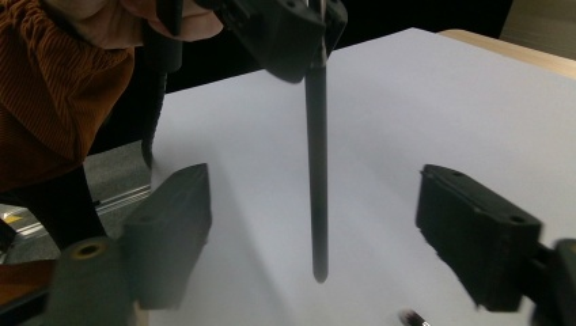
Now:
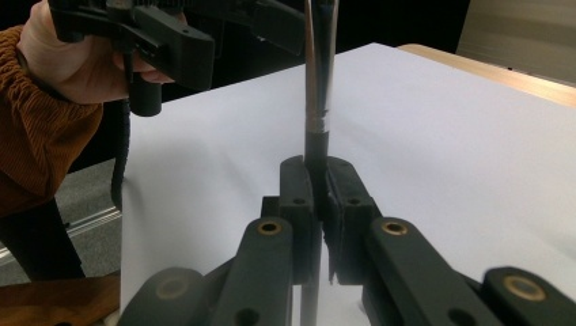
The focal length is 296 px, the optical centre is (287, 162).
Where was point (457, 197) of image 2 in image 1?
hidden
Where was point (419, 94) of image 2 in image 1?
[463, 84]
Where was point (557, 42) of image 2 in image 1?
out of view
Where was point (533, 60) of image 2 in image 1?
out of view
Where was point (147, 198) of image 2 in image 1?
hidden
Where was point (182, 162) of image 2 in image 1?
[211, 148]
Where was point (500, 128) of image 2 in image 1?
[560, 125]
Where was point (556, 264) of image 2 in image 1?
out of view
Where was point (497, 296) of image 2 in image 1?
on the gripper
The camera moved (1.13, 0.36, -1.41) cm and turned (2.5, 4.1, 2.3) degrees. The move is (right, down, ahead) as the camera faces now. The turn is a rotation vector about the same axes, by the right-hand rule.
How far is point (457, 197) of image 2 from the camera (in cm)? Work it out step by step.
Same point in image 1: hidden, so can't triangulate
Estimated depth ≈ 25.5 cm
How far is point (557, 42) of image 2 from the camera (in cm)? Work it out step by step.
Same point in image 1: out of view, so can't triangulate
Estimated depth ≈ 117.7 cm
